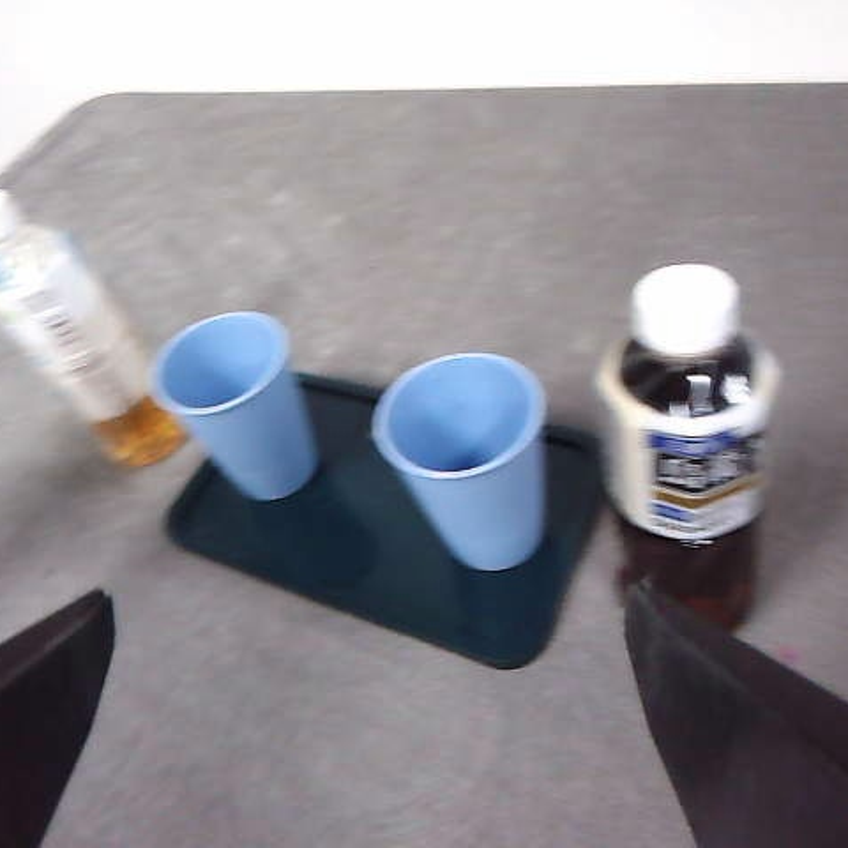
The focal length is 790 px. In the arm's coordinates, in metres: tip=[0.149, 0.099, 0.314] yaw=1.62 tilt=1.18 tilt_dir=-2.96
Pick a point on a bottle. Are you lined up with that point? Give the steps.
Bottle: at (34, 283)
Going straight down, the gripper lands: below the picture
Offset right in the picture ≈ -0.229 m
Offset up in the picture ≈ 0.310 m
Picture right, in the arm's axes = (cos(yaw), sin(yaw)) = (cos(1.62), sin(1.62)) = (-0.049, 0.999)
Picture up, in the arm's axes = (-sin(yaw), cos(yaw)) = (-0.999, -0.049)
Move = offset right × picture right + offset up × picture up = -0.229 × (-0.049, 0.999) + 0.310 × (-0.999, -0.049) = (-0.298, -0.244) m
Goal = tip + move = (0.149, 0.099) + (-0.298, -0.244) = (-0.149, -0.145) m
Length of the move = √((-0.298)² + (-0.244)²) = 0.385 m
Lined up (within 0.02 m)? 0.385 ≥ 0.02, so no
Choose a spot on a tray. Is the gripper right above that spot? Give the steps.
Tray: at (348, 543)
Going straight down, the gripper lands: below the picture
Offset right in the picture ≈ -0.099 m
Offset up in the picture ≈ 0.229 m
Picture right, in the arm's axes = (cos(yaw), sin(yaw)) = (cos(1.62), sin(1.62)) = (-0.049, 0.999)
Picture up, in the arm's axes = (-sin(yaw), cos(yaw)) = (-0.999, -0.049)
Move = offset right × picture right + offset up × picture up = -0.099 × (-0.049, 0.999) + 0.229 × (-0.999, -0.049) = (-0.224, -0.110) m
Goal = tip + move = (0.149, 0.099) + (-0.224, -0.110) = (-0.075, -0.011) m
Length of the move = √((-0.224)² + (-0.110)²) = 0.250 m
Lined up (within 0.02 m)? 0.250 ≥ 0.02, so no
